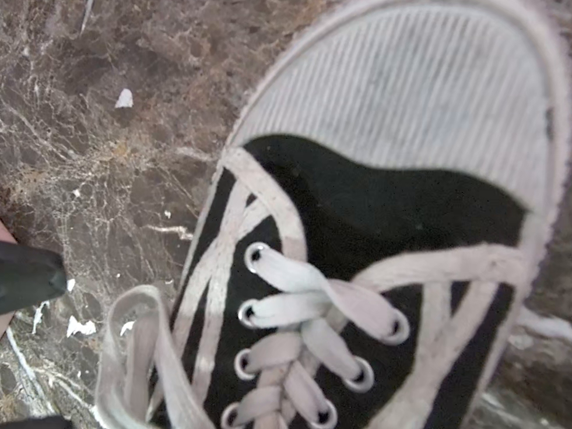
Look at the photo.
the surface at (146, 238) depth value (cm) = 17.4
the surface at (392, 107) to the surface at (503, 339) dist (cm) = 5.8
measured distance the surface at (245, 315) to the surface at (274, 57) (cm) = 9.4
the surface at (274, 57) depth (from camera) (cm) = 15.6
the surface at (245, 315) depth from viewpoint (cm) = 11.5
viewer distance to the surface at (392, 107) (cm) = 10.6
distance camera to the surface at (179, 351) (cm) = 11.3
